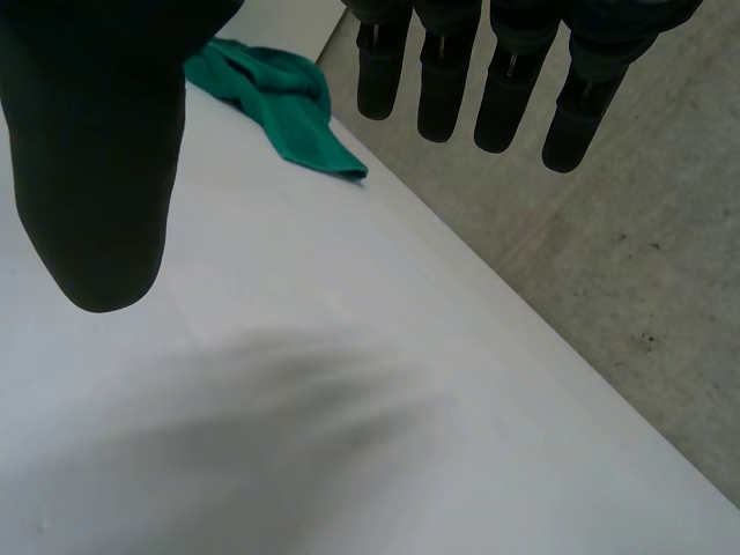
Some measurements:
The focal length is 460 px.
Q1. From where this photo was taken, how far away is point (587, 216)?
A1. 624 mm

Q2. which one closer to camera, point (221, 149) or point (703, 320)?
A2. Point (221, 149)

Q3. Relative to the camera, is point (274, 176) nearer than point (538, 263)?
A3. Yes

Q4. Which is closer to the camera if you compare point (589, 405) and point (456, 461)?
A4. Point (456, 461)

Q5. What's the spatial distance between point (703, 320) and point (221, 149)?
A5. 583 mm

